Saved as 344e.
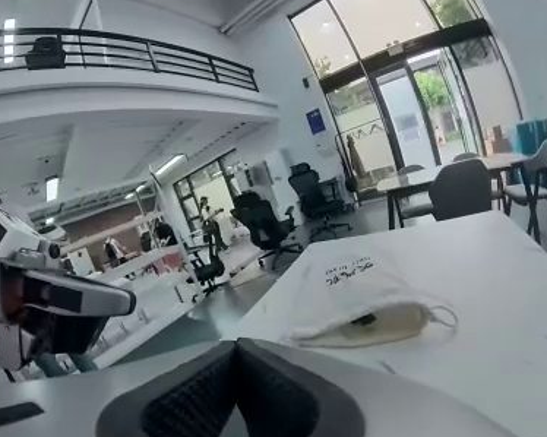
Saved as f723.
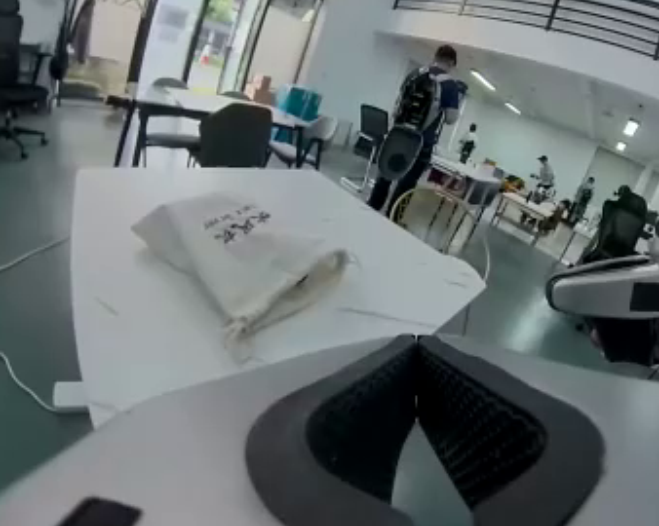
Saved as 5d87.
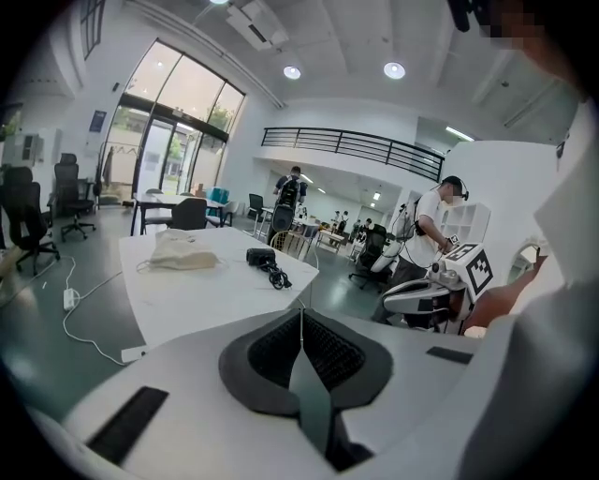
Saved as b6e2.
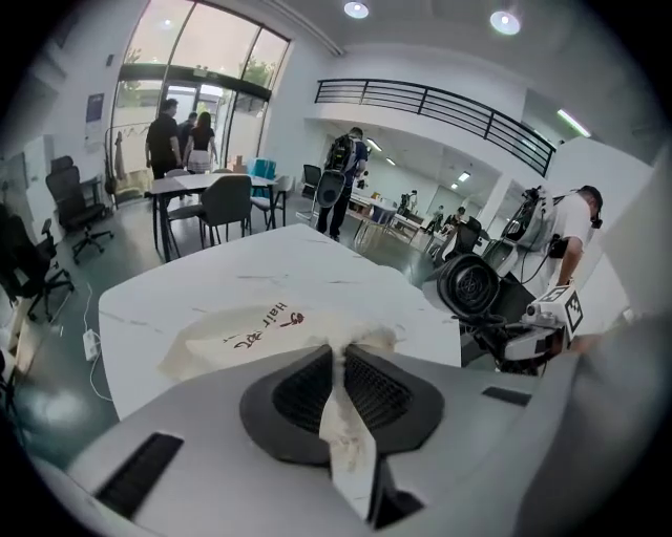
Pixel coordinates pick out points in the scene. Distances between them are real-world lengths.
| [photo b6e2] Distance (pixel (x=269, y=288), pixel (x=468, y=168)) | 5.32m |
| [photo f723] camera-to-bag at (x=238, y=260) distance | 0.46m |
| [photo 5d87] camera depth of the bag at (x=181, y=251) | 0.43m |
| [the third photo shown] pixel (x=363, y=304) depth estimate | 1.90m |
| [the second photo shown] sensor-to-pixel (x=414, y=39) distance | 4.24m |
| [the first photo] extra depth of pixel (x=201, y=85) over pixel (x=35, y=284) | 2.81m |
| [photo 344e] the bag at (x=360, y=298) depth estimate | 0.38m |
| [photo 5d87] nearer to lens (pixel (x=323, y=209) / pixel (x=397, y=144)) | Pixel (x=397, y=144) |
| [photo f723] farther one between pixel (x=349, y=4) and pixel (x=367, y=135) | Pixel (x=349, y=4) |
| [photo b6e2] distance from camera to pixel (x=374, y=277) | 0.49m |
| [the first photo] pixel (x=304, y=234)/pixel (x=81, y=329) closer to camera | Pixel (x=81, y=329) |
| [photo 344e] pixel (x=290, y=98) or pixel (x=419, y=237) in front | Pixel (x=419, y=237) |
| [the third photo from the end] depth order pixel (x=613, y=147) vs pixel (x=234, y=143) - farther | Pixel (x=613, y=147) |
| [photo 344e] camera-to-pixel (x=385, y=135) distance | 4.13m |
